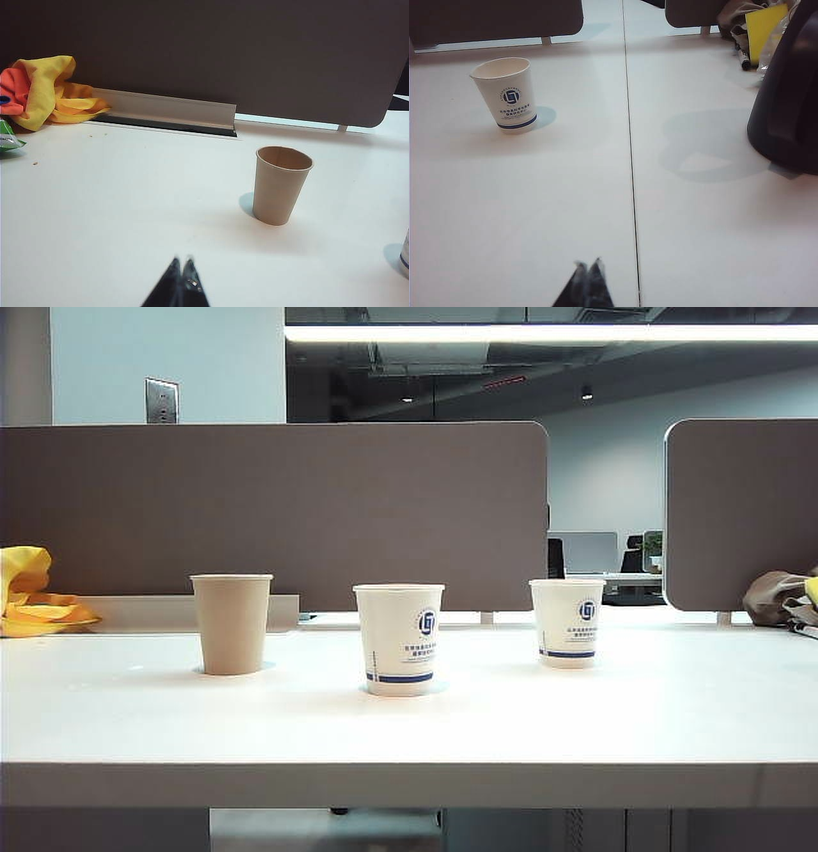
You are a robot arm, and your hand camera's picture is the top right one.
Find the depth of the white logo cup near (507, 95).
A: 18.4 cm B: 35.8 cm
=> B: 35.8 cm
How far off is the spot at (796, 56) from the white logo cup near (507, 95)?
A: 30.8 cm B: 44.0 cm
=> A: 30.8 cm
Am I right that the spot at (606, 183) is closer to the camera than the spot at (775, 266), or not?
A: Yes B: No
=> B: No
camera to the spot at (416, 81) distance pls
A: 27.1 cm B: 59.3 cm C: 5.6 cm D: 12.4 cm
=> B: 59.3 cm
please estimate depth for the spot at (420, 291)
A: 22.2 cm B: 45.4 cm
=> A: 22.2 cm
is the spot at (796, 56) closer than 17 cm to the camera
A: Yes B: No
=> B: No
checking depth order, the spot at (805, 61) or the spot at (658, 169) nearer the camera?
A: the spot at (658, 169) B: the spot at (805, 61)
=> B: the spot at (805, 61)
Give the 3D distance separating the spot at (606, 183) and the spot at (658, 169).
A: 2.9 cm B: 6.0 cm C: 12.1 cm D: 1.5 cm
=> B: 6.0 cm
